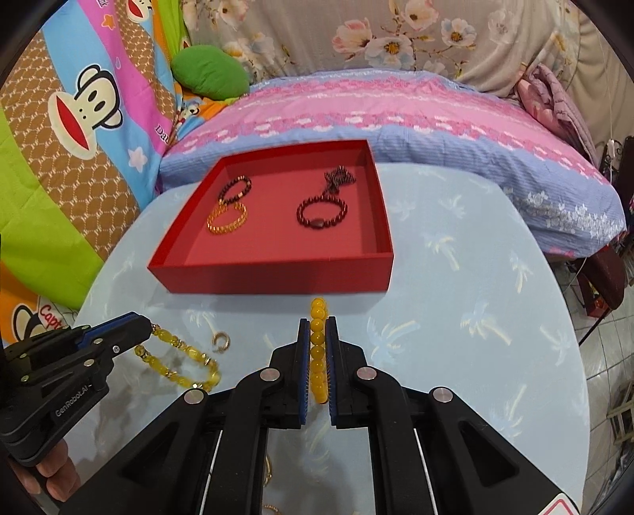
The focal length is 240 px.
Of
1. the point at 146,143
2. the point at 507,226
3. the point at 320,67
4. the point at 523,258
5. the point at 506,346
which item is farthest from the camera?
the point at 320,67

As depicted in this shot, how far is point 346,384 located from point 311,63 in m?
1.23

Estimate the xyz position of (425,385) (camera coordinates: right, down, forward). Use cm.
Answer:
(8.2, 9.1, 15.9)

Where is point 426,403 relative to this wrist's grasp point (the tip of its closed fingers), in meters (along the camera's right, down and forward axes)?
(0.034, 0.008, -0.063)

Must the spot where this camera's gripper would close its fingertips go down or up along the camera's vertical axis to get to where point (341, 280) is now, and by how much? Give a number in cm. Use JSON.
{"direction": "up", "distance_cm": 2.5}

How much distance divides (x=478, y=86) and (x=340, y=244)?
1.14 metres

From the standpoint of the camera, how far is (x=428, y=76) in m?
0.69

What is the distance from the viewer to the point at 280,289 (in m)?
0.22

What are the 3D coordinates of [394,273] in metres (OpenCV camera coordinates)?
(0.073, 0.006, 0.229)

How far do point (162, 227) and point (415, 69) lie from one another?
1.17 m

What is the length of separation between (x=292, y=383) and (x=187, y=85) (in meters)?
0.99

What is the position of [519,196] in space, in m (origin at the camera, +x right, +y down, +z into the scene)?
(0.392, -0.137, 0.344)

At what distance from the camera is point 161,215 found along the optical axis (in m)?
0.37

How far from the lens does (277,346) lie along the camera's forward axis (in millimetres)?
198

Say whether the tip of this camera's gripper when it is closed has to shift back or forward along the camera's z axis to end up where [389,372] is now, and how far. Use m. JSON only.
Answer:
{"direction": "forward", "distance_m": 0.042}

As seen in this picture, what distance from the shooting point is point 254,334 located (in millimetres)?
208

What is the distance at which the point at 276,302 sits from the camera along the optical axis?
0.23 metres

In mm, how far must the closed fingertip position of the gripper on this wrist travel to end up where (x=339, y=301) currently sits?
91

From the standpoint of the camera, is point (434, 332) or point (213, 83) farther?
point (213, 83)

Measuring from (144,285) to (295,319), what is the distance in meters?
0.22

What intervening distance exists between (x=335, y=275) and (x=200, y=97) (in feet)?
2.94

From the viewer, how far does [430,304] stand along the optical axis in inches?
7.95

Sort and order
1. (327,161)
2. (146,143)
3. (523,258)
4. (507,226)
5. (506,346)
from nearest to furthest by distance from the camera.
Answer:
(506,346), (523,258), (507,226), (327,161), (146,143)

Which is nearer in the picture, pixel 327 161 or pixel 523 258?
pixel 523 258

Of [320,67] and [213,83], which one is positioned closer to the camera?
[213,83]

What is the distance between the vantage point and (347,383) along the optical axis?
7.7 cm

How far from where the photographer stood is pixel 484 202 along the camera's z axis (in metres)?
0.28
